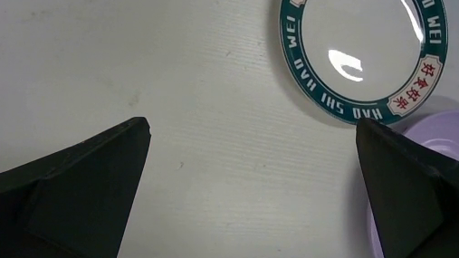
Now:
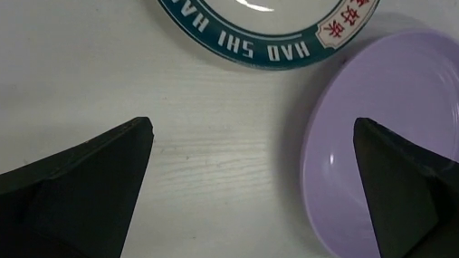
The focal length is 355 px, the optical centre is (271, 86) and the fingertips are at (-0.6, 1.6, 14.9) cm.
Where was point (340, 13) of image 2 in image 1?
[406, 91]
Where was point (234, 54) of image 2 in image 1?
[330, 109]
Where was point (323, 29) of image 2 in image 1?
[393, 101]
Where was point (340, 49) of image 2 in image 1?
[405, 117]
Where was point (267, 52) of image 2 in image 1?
[352, 112]
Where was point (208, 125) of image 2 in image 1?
[301, 161]
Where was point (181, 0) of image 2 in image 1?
[301, 68]
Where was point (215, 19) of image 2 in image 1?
[320, 84]
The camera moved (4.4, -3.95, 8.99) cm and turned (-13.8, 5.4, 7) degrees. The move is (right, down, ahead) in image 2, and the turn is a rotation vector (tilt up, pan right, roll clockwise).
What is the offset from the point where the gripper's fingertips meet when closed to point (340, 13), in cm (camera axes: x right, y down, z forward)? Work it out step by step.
Match in image 1: (406, 91)
Lens distortion: small
With the camera's turn undone = (406, 91) rotated by (13.8, -5.4, -7) degrees = (367, -9)
Parallax in x = 367 - 340 = 27 px
Pixels from centre = 367 - 271 = 96 px
Depth = (focal length * move right - pixels from centre * move ahead) / parallax = (355 * 4.4 - 96 * 8.99) / 27 = (1562 - 863.04) / 27 = 698.96 / 27 = 25.9 cm
Right of the camera = (x - centre x) * depth / focal length = (340 - 271) * 25.9 / 355 = 5.0 cm
Down from the camera = (y - centre y) * depth / focal length = (13 - 86) * 25.9 / 355 = -5.3 cm
Offset = (right, down, depth) - fingertips = (5.0, -5.3, 25.9) - (-0.6, 1.6, 14.9) = (5.6, -6.9, 11.0) cm
Would the fingertips close on that exact spot? no
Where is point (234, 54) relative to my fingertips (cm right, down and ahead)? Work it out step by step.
Match in image 1: (330, 109)
Lens distortion: small
With the camera's turn undone = (330, 109) rotated by (13.8, -5.4, -7) degrees = (294, 18)
Parallax in x = 294 - 234 = 60 px
Pixels from centre = 294 - 271 = 23 px
Depth = (focal length * move right - pixels from centre * move ahead) / parallax = (355 * 4.4 - 23 * 8.99) / 60 = (1562 - 206.77) / 60 = 1355.23 / 60 = 22.6 cm
Right of the camera = (x - centre x) * depth / focal length = (234 - 271) * 22.6 / 355 = -2.4 cm
Down from the camera = (y - centre y) * depth / focal length = (54 - 86) * 22.6 / 355 = -2.0 cm
Offset = (right, down, depth) - fingertips = (-2.4, -2.0, 22.6) - (-0.6, 1.6, 14.9) = (-1.8, -3.6, 7.7) cm
Would the fingertips close on that exact spot? no
